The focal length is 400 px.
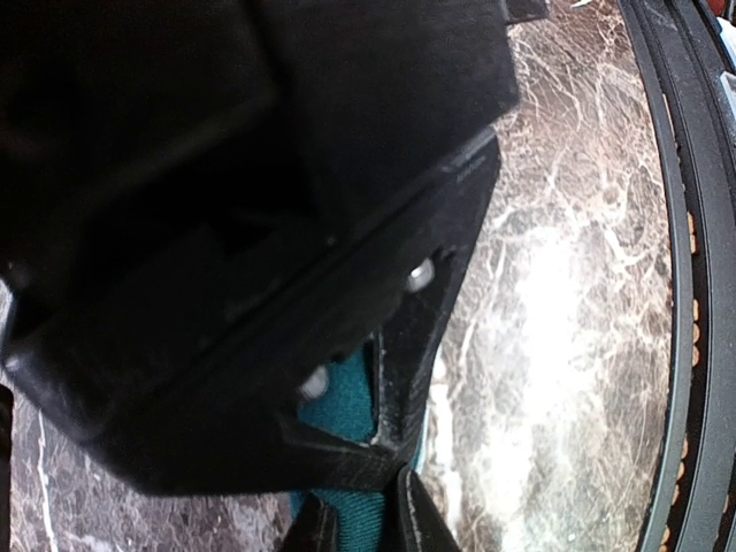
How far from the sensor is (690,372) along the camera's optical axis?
0.103 metres

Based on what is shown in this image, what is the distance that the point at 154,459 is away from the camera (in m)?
0.028

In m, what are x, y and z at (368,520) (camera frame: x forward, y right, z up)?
(0.071, 0.002, -0.050)

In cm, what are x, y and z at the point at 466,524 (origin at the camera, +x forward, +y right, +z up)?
(10.1, 3.3, -7.5)

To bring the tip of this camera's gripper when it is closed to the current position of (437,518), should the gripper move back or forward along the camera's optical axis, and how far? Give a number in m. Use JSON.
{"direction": "back", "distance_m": 0.024}

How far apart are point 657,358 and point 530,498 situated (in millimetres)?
64

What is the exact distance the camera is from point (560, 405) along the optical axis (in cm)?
10.8

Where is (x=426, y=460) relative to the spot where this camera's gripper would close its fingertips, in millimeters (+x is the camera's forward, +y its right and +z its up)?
(19, 18, -3)

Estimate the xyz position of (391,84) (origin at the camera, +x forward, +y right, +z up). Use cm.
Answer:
(3.0, 0.3, 1.6)

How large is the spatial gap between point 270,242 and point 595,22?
0.721 feet

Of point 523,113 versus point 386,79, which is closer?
point 386,79

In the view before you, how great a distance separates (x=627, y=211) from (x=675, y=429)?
81mm

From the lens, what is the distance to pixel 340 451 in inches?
2.27

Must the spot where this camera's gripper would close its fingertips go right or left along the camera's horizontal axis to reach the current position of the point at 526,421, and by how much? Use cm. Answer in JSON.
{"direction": "right", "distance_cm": 4.9}

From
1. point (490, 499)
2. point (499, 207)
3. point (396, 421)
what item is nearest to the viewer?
point (396, 421)

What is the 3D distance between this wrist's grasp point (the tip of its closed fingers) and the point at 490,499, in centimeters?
4.3

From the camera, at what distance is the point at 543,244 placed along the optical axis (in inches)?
4.84

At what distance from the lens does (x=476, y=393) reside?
11.3 cm

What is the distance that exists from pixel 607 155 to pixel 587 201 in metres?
0.026

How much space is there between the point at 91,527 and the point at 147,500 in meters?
0.037

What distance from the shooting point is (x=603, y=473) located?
0.099m

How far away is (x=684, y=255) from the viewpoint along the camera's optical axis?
0.114m

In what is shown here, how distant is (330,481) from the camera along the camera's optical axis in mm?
61

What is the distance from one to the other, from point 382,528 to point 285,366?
0.185 feet

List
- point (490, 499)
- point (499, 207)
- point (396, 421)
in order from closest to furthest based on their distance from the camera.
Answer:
1. point (396, 421)
2. point (490, 499)
3. point (499, 207)

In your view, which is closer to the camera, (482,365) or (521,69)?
(482,365)

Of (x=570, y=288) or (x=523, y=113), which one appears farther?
(x=523, y=113)
